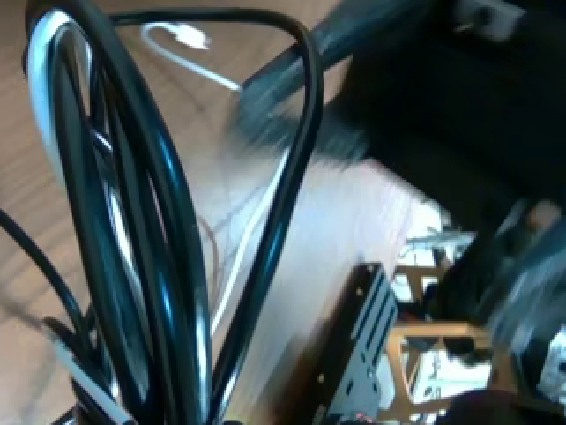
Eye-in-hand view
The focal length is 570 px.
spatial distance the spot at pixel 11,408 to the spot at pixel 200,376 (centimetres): 19
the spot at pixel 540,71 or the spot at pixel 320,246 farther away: spot at pixel 320,246
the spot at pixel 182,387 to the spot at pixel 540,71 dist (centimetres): 14
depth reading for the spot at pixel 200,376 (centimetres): 8
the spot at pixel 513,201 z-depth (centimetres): 18
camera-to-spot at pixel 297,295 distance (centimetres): 46
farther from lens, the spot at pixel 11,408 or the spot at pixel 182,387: spot at pixel 11,408
